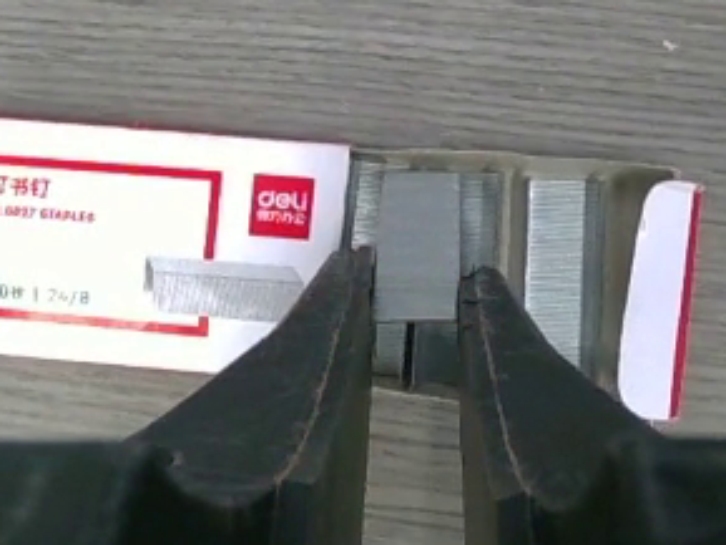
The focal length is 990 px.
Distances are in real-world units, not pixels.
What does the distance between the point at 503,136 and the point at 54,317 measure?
0.260 ft

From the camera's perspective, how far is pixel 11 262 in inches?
6.48

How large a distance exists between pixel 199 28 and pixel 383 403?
0.235ft

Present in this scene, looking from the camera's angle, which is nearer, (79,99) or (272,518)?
(272,518)

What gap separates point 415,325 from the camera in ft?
0.499

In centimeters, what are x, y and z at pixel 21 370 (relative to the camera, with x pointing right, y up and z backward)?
(-5.9, -1.7, -17.8)

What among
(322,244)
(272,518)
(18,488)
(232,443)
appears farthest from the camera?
(322,244)

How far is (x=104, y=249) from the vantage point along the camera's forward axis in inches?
6.36

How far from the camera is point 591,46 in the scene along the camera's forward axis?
0.161 m

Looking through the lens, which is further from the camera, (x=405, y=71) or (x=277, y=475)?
(x=405, y=71)

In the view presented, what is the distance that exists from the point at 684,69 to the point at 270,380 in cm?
9.8

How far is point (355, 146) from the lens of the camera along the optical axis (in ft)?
0.548

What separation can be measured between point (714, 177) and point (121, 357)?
101 mm

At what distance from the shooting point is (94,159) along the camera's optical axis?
16.2cm

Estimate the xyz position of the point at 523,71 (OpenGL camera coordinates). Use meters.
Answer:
(0.027, 0.034, -0.163)

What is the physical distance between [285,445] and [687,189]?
98 millimetres

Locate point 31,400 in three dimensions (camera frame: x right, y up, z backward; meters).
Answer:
(-0.057, -0.022, -0.178)

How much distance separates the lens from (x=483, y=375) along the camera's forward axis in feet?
0.327

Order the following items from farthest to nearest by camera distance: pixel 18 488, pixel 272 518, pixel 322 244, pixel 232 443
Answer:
pixel 322 244, pixel 232 443, pixel 272 518, pixel 18 488

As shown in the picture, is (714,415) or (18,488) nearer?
(18,488)

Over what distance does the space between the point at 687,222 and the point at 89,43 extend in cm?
10.7

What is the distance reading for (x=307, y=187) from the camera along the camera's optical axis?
158 mm

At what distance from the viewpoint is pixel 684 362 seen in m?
0.163
